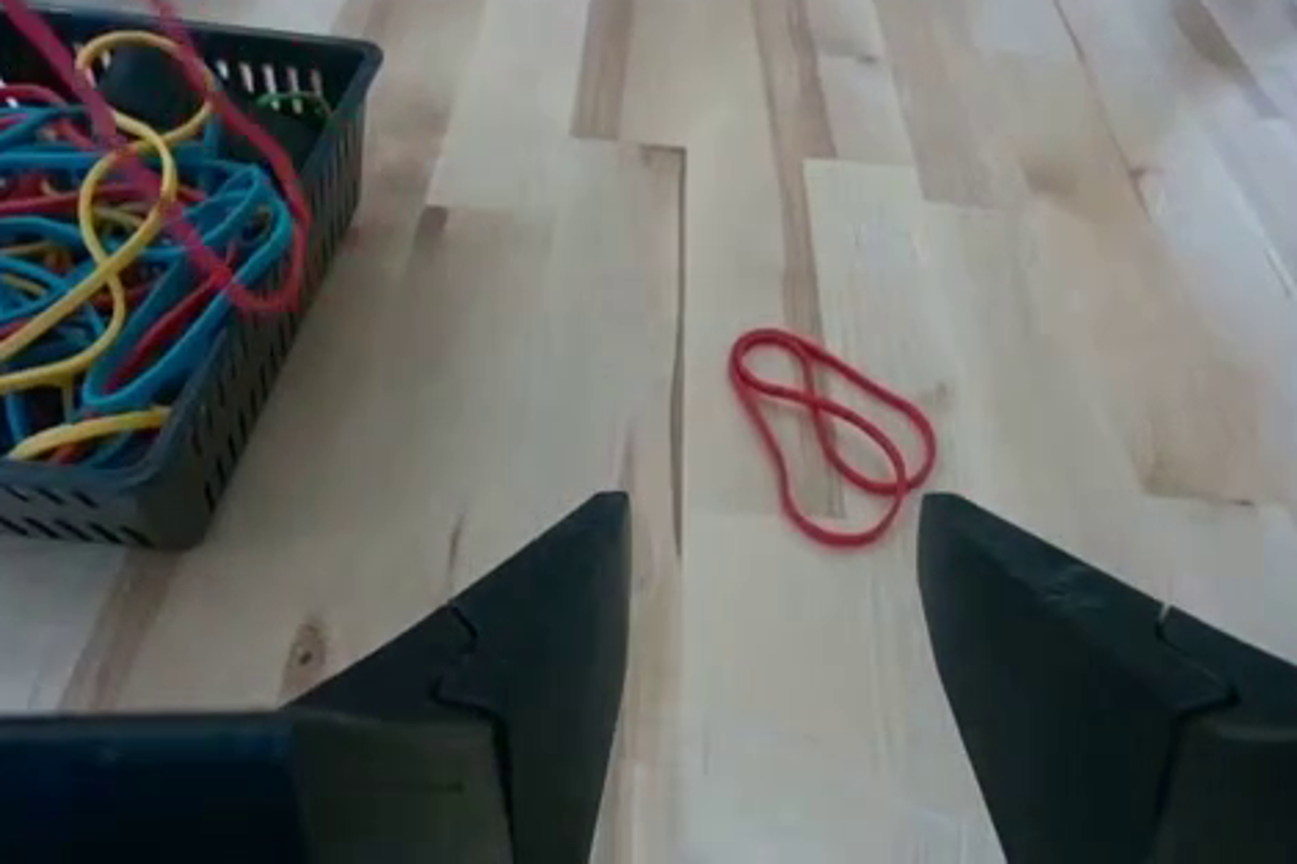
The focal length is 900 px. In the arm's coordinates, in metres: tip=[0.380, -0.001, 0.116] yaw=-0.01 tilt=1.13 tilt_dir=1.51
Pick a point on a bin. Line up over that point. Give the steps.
Bin: at (70, 285)
Spot straight below the gripper: (692, 827)
Gap right in the image ≈ -0.144 m
Gap up in the image ≈ 0.088 m
Image right, in the arm's axes = (cos(yaw), sin(yaw)) = (cos(-0.01), sin(-0.01)) = (1.000, -0.010)
Image up, in the arm's axes = (-sin(yaw), cos(yaw)) = (0.010, 1.000)
Move = gap right × image right + gap up × image up = -0.144 × (1.000, -0.010) + 0.088 × (0.010, 1.000) = (-0.143, 0.089) m
Goal = tip + move = (0.380, -0.001) + (-0.143, 0.089) = (0.237, 0.088) m
Length of the move = √((-0.143)² + 0.089²) = 0.168 m
Lined up to begin with (within 0.02 m)? 0.168 ≥ 0.02, so no
